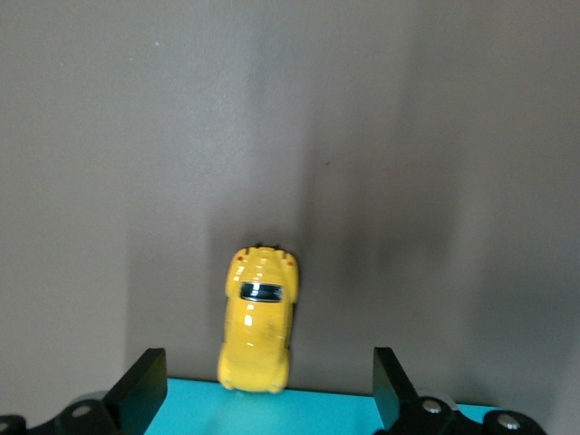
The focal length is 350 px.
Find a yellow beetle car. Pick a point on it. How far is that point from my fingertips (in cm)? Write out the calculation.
Where the fingertips would meet: at (270, 354), depth ≈ 16.4 cm
Yellow beetle car: at (263, 275), depth ≈ 22.1 cm
Forward = object depth − fingertip depth = 22.1 − 16.4 = 5.7 cm
Right of the fingertips ≈ -0.8 cm
Down from the fingertips ≈ -2.8 cm
Straight-line distance = √(forward² + right² + down²) = √(5.7² + (-0.8)² + (-2.8)²) = 6.4 cm
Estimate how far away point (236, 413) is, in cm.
23.3
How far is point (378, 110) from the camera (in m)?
0.218
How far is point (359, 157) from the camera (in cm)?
22.5
